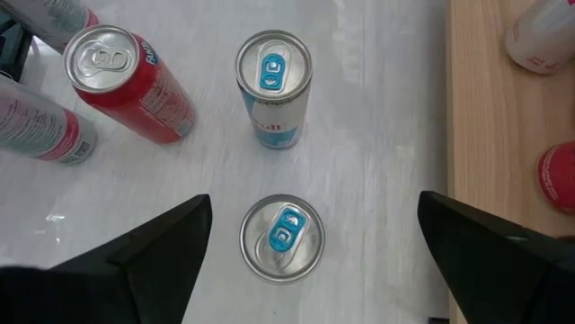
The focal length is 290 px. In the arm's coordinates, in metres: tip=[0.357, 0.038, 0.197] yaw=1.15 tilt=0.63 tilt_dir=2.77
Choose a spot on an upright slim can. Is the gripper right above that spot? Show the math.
Upright slim can: pixel (280, 238)
Going straight down, the gripper lands at: (308, 224)
Offset right in the picture ≈ -0.017 m
Offset up in the picture ≈ -0.008 m
Picture right, in the arm's axes = (cos(yaw), sin(yaw)) = (cos(1.15), sin(1.15)) = (0.408, 0.913)
Picture up, in the arm's axes = (-sin(yaw), cos(yaw)) = (-0.913, 0.408)
Move = offset right × picture right + offset up × picture up = -0.017 × (0.408, 0.913) + (-0.008) × (-0.913, 0.408) = (0.000, -0.019) m
New position = tip + move = (0.357, 0.038) + (0.000, -0.019) = (0.357, 0.019) m
Distance to move = √(0.000² + (-0.019)²) = 0.019 m
Lined up (within 0.02 m)? 0.019 < 0.02, so yes
